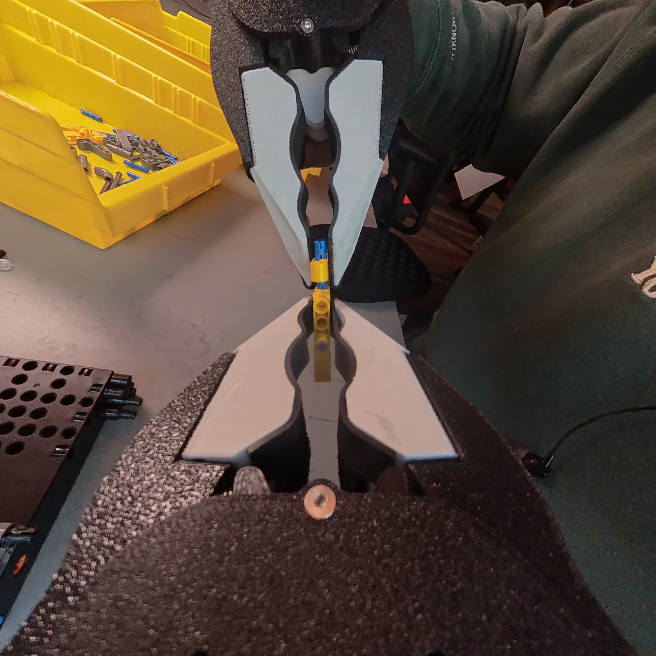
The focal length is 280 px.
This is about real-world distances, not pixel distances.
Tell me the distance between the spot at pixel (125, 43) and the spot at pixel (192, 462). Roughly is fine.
44cm
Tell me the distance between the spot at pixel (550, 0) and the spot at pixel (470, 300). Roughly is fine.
554cm
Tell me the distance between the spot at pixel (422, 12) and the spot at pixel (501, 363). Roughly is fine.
27cm
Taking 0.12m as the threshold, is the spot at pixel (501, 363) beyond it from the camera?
yep
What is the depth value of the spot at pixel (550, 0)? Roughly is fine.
329cm
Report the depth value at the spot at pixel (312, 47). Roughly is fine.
13cm
